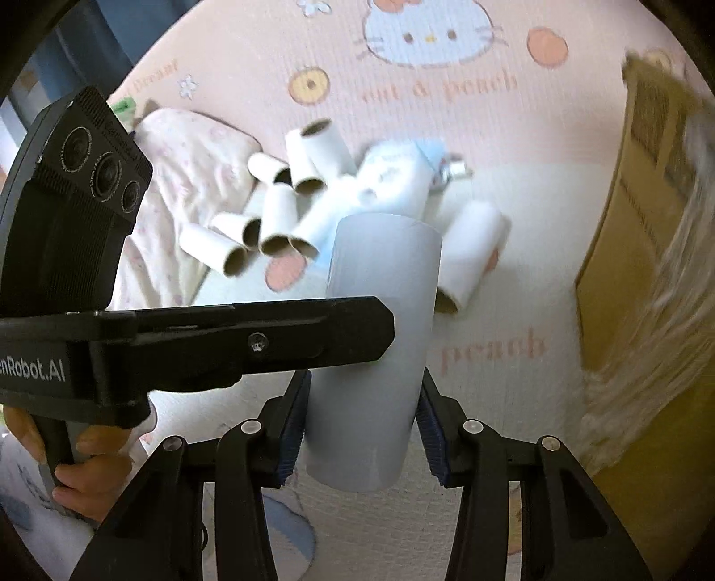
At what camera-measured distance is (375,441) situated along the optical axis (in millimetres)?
93

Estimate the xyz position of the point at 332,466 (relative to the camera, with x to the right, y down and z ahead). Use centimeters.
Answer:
(-1.1, 6.7, 9.5)

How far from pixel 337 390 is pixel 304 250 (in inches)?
9.77

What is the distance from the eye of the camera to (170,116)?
0.323 meters

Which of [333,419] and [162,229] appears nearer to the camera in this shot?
[333,419]

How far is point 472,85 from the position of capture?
26.2 centimetres

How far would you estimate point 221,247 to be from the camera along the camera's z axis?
13.27 inches

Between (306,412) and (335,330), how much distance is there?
0.153 ft

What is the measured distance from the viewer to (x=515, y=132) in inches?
10.43

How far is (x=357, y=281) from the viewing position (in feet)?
0.295

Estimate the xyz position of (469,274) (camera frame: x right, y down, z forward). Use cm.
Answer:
(9.4, -2.2, 22.1)

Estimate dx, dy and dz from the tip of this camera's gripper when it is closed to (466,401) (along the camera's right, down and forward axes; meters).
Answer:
(0.080, 0.041, 0.058)

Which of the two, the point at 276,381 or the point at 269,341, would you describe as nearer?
the point at 269,341

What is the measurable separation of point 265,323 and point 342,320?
0.021 m

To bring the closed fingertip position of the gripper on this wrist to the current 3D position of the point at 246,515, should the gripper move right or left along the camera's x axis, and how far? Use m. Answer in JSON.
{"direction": "left", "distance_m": 0.026}

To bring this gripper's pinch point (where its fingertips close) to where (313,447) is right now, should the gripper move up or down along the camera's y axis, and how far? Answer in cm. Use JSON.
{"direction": "down", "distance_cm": 2.3}

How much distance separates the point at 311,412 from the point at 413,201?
0.232 m

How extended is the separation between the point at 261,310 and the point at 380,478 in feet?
0.274

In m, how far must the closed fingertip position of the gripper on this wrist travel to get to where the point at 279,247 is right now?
0.273

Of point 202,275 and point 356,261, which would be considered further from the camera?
point 202,275

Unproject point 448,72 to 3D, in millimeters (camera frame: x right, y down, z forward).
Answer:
(120, -307, 261)

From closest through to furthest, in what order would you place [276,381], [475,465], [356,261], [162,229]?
[475,465]
[356,261]
[276,381]
[162,229]

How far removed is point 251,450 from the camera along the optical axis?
6.7 centimetres

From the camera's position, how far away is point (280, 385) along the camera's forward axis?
0.254 meters

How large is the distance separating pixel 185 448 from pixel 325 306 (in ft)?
0.205

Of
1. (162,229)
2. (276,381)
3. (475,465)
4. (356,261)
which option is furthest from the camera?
(162,229)

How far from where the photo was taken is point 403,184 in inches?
10.55
